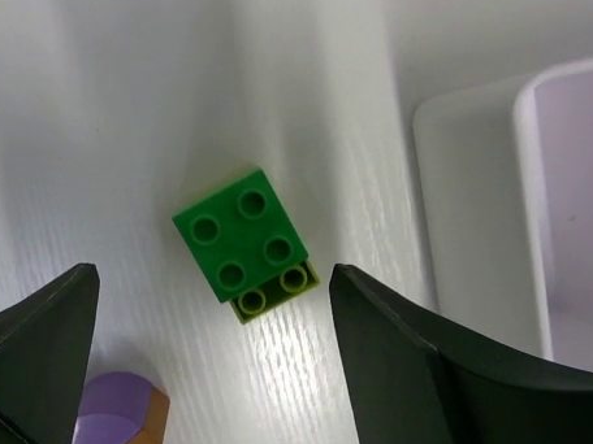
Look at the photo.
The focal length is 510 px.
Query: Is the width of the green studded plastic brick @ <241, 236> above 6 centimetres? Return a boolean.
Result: False
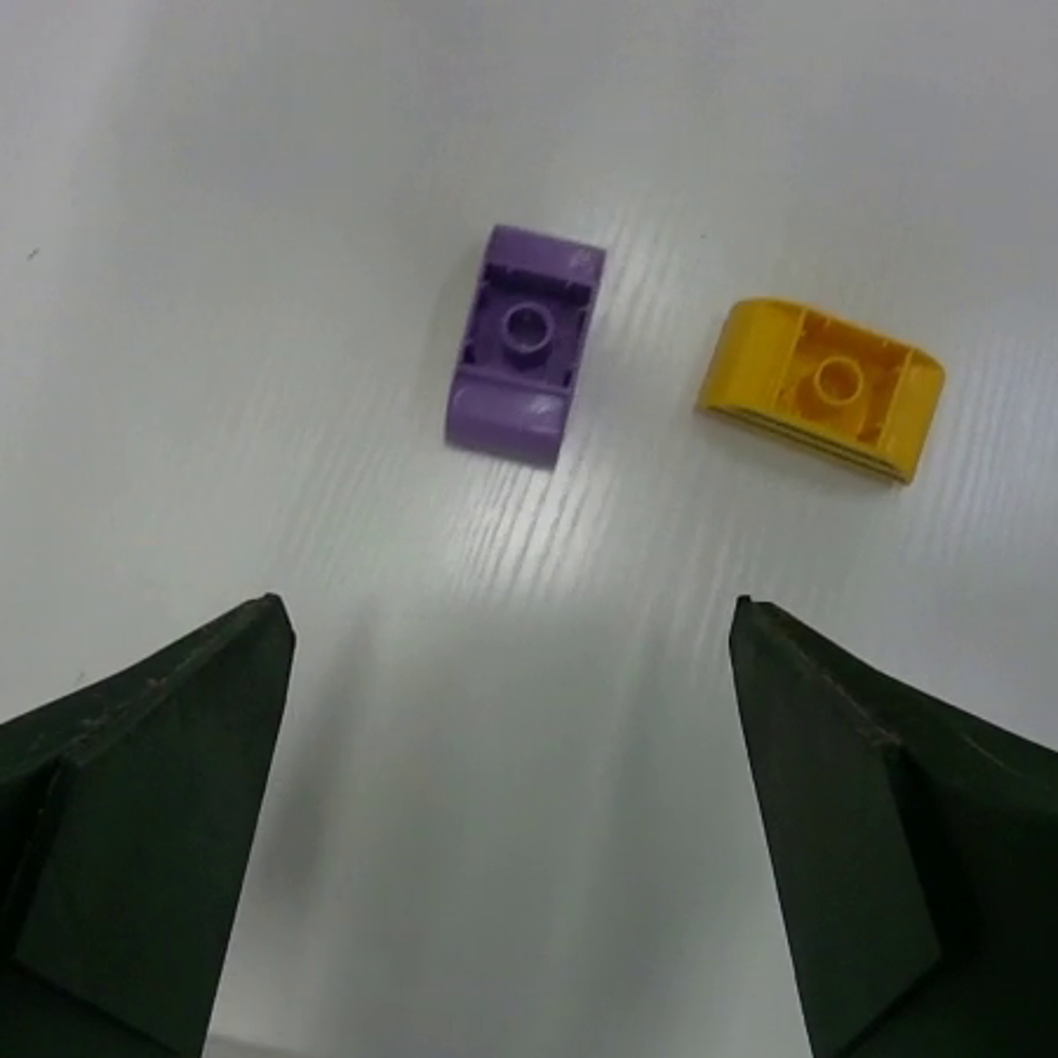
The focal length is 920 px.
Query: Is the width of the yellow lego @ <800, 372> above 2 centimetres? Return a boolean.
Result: True
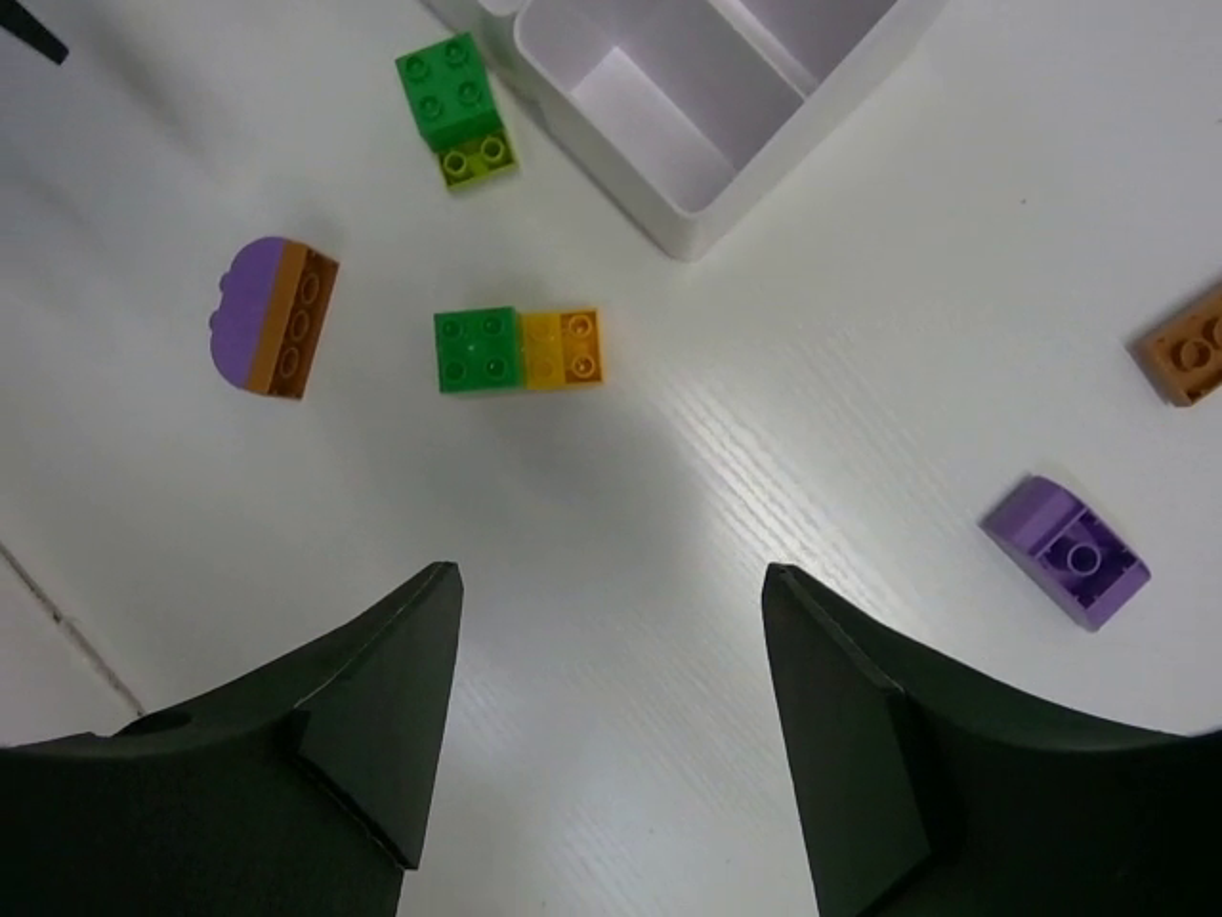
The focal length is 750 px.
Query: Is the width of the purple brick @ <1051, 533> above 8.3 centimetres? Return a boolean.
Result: False
